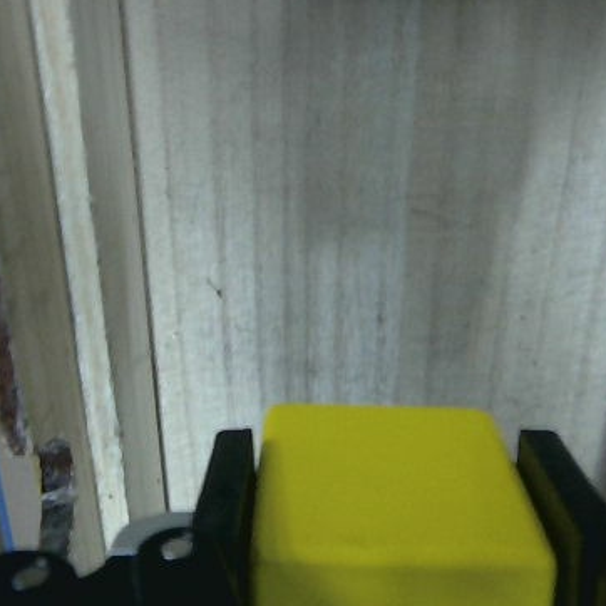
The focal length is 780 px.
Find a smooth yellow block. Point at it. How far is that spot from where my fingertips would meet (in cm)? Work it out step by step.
Where the fingertips would meet: at (376, 409), depth: about 15.9 cm
Smooth yellow block: at (394, 513), depth: about 12.2 cm
Ahead = object depth - fingertip depth = 12.2 - 15.9 = -3.7 cm
Right of the fingertips: about 0.0 cm
Down from the fingertips: about 0.7 cm
Straight-line distance = sqrt(ahead^2 + right^2 + down^2) = sqrt((-3.7)^2 + 0.0^2 + 0.7^2) = 3.8 cm
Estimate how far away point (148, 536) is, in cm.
10.8
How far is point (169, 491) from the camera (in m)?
0.265
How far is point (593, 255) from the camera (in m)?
0.229
